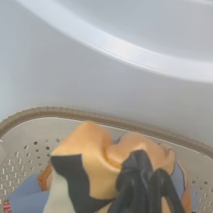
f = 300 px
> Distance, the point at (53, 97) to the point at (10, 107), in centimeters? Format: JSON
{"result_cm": 6.6}
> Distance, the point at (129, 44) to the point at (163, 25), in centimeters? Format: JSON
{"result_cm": 3.8}
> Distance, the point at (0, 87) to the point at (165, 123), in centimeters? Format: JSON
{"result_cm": 19.1}
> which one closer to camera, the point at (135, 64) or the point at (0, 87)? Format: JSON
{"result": "point at (135, 64)"}
